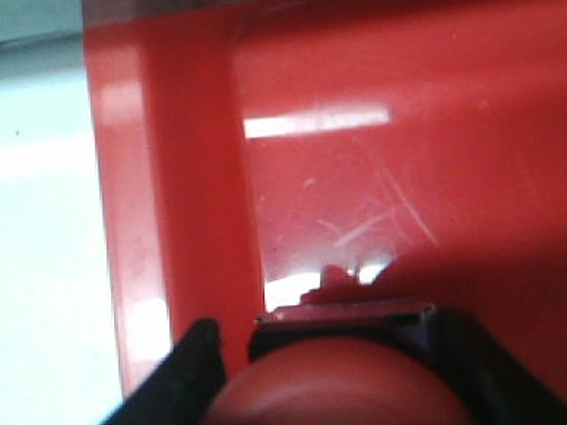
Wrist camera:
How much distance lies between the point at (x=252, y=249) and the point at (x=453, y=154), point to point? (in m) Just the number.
0.052
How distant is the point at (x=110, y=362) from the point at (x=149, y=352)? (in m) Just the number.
0.034
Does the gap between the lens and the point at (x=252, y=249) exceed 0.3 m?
no
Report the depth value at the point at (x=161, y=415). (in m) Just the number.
0.086
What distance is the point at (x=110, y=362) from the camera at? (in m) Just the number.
0.181
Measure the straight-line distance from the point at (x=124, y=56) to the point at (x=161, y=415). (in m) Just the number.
0.090
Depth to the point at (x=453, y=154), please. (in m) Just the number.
0.159
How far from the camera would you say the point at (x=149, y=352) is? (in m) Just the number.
0.152
